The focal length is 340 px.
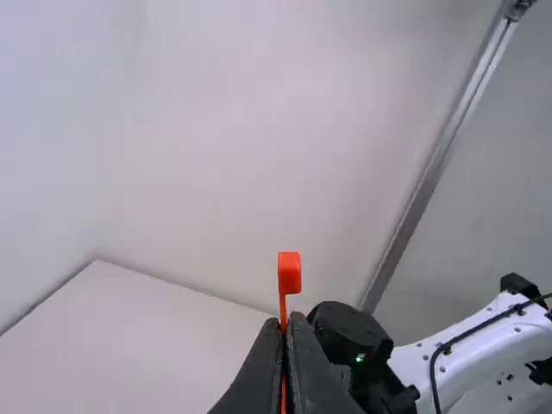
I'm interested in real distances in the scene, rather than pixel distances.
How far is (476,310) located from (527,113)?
0.584 m

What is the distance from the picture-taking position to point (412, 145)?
2.928 ft

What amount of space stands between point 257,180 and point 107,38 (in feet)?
1.514

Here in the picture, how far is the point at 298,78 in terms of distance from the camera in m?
0.843

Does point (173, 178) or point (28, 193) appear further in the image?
point (173, 178)

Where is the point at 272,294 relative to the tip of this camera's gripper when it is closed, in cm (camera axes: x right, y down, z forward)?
(-3.4, 21.7, 91.1)

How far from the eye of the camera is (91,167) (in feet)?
2.589

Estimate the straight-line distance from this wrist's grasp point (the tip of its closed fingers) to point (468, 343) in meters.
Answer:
0.344

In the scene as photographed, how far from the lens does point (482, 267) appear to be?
991 mm

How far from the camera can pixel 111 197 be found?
927mm

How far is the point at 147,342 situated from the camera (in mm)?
737

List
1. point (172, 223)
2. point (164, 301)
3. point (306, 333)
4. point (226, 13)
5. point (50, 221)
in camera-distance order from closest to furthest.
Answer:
point (306, 333), point (50, 221), point (226, 13), point (164, 301), point (172, 223)

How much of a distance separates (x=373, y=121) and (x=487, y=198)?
39.5 centimetres

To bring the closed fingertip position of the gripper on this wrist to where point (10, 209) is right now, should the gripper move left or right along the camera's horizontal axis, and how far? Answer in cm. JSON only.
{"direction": "left", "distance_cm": 46.6}

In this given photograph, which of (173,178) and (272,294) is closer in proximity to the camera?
(173,178)

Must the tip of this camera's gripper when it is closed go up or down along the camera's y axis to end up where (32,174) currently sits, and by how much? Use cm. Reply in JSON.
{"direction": "up", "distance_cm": 9.8}

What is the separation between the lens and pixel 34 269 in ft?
2.274

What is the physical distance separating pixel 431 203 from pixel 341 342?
30.24 inches

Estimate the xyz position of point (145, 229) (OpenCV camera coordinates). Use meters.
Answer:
(-0.392, 0.056, 0.953)

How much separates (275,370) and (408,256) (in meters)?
0.997

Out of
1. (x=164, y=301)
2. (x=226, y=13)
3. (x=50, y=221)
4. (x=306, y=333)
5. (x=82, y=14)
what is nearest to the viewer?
(x=306, y=333)

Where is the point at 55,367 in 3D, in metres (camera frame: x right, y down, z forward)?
(-0.413, 0.286, 0.605)

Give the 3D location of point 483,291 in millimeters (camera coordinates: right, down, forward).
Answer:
(605, 247, 1011)

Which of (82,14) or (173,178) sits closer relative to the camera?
(82,14)

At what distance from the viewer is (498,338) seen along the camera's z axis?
352 mm

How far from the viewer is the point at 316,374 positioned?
0.062 meters

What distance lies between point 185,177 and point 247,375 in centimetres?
89.6
